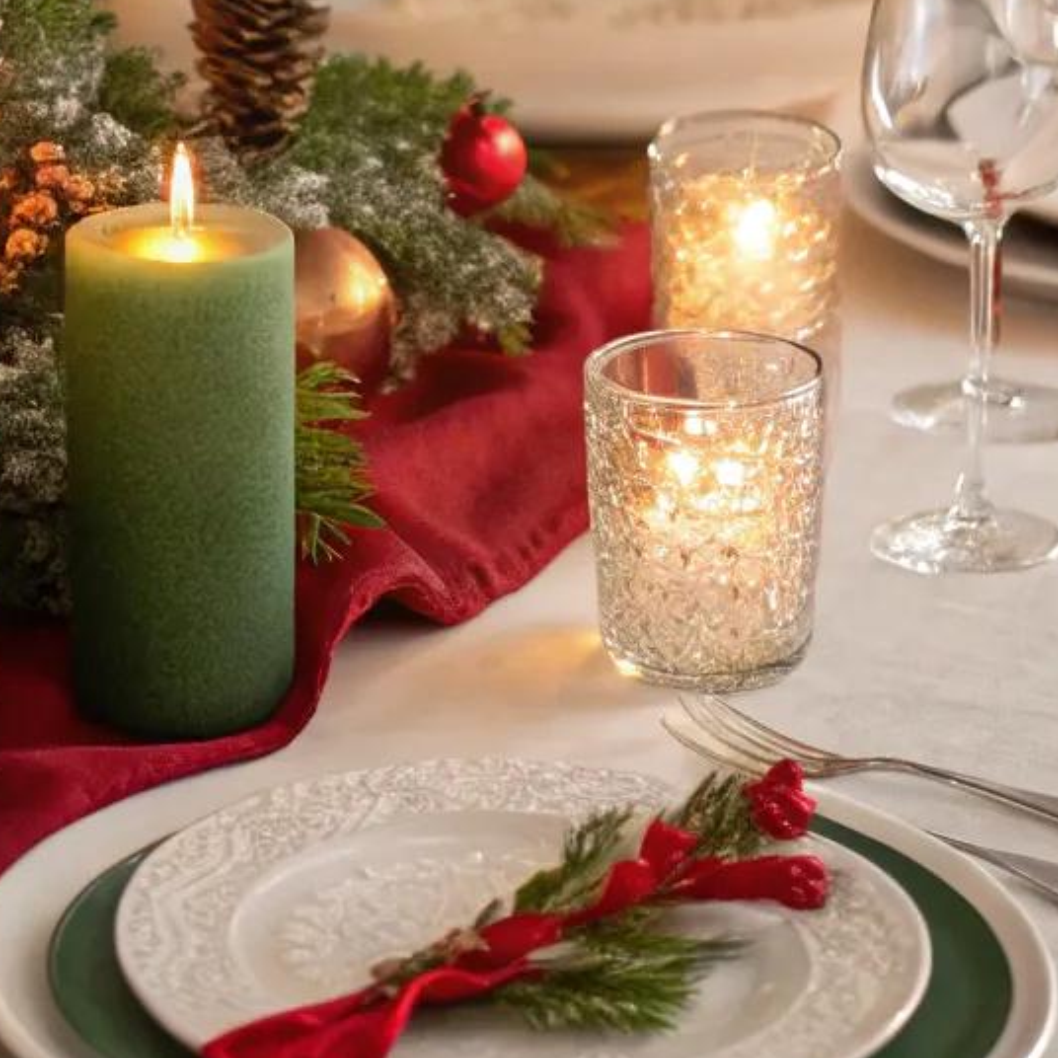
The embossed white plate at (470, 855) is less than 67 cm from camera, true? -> Nope
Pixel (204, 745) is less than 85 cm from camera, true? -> Nope
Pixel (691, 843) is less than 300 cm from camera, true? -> Yep
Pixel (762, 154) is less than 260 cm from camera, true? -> Yep
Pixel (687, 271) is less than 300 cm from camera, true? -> Yep
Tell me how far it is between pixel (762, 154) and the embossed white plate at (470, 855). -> 0.375 m
